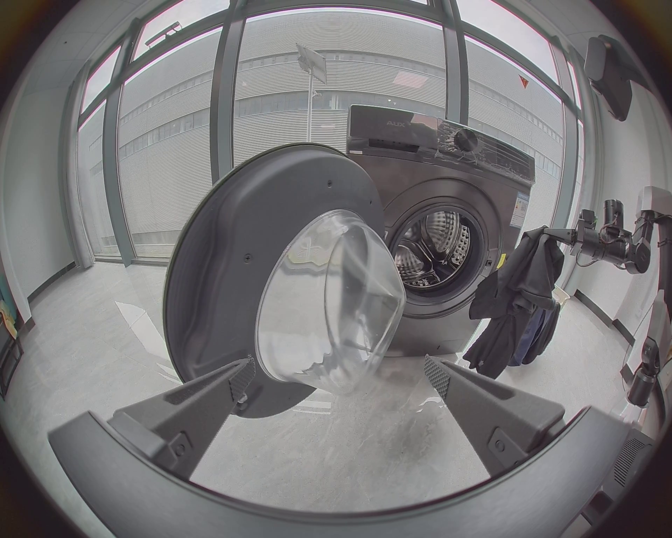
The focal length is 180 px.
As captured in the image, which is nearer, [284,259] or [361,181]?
[284,259]

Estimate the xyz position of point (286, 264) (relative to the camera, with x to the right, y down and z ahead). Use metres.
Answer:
(-0.051, -0.004, 0.189)

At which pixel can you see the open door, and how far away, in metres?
[280,281], 0.188 metres

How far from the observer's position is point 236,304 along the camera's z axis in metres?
0.148

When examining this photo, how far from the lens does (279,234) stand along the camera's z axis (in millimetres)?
169

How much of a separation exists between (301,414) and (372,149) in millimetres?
794

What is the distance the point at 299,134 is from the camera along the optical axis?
0.968 meters

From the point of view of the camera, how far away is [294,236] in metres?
0.187

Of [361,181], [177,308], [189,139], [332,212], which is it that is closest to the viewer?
[177,308]

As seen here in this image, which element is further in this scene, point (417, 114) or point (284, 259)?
point (417, 114)

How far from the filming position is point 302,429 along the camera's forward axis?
1.469 feet

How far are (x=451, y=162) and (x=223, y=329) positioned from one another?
54.9 centimetres

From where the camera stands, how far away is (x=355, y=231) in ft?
0.828

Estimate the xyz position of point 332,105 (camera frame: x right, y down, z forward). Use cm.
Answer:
(-1.6, -99.4, 87.8)

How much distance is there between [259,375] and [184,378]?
0.093 metres

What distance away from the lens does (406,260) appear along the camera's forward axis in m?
0.801

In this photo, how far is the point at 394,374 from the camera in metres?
0.639

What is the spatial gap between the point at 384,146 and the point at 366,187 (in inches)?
7.31
